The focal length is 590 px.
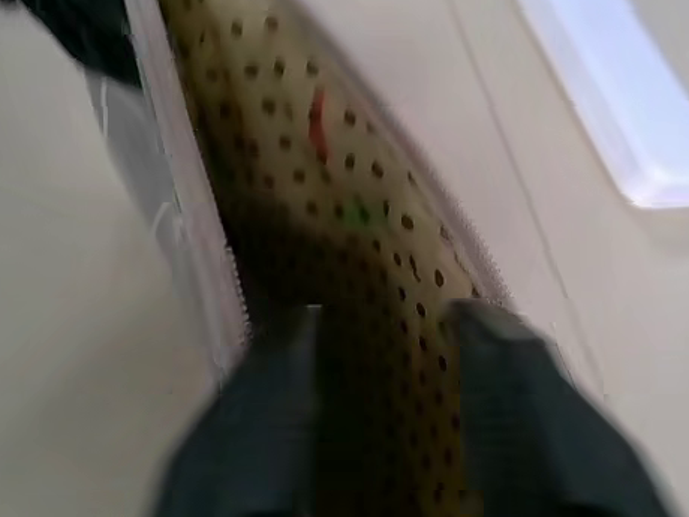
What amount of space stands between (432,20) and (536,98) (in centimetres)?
8.1

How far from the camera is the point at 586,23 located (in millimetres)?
393

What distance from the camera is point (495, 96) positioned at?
1.165 ft

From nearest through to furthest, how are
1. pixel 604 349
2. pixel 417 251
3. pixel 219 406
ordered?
1. pixel 219 406
2. pixel 417 251
3. pixel 604 349

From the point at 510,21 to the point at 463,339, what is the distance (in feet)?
1.214

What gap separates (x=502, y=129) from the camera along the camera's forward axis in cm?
34.3

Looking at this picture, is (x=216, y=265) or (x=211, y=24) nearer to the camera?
(x=216, y=265)

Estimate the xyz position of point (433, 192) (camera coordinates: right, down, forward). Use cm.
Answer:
(1.7, -1.2, 11.1)

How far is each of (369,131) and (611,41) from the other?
0.346 m

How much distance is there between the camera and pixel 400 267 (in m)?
0.118

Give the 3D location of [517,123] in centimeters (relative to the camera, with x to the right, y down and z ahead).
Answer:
(10.2, -8.0, 35.0)

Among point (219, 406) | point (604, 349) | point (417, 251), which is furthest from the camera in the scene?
point (604, 349)

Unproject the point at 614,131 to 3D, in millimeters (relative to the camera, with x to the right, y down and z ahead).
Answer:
(168, -79, 365)

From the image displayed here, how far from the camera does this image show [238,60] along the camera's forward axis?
0.135 m

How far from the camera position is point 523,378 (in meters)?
0.070

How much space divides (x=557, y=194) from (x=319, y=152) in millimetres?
240

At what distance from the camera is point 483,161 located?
325mm

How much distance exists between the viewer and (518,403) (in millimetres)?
68

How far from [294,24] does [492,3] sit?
32.5 cm

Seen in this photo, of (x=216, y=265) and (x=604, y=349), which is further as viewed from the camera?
(x=604, y=349)

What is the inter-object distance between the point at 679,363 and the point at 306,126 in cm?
26.6

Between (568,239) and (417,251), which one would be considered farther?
(568,239)

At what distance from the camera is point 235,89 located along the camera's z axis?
0.457ft
